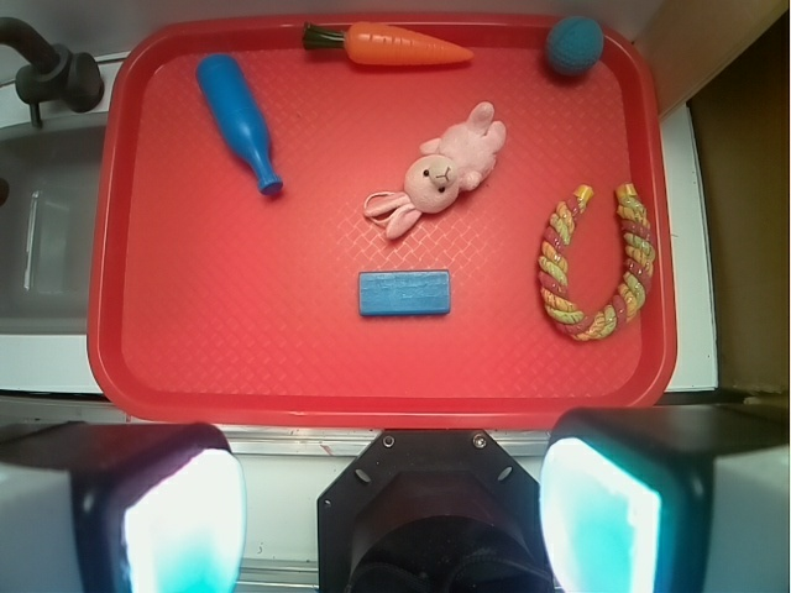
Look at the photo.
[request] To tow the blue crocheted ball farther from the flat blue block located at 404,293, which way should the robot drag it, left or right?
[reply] Right.
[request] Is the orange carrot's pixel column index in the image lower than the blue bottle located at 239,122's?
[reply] No.
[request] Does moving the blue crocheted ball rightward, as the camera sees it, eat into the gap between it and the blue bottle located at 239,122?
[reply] No.
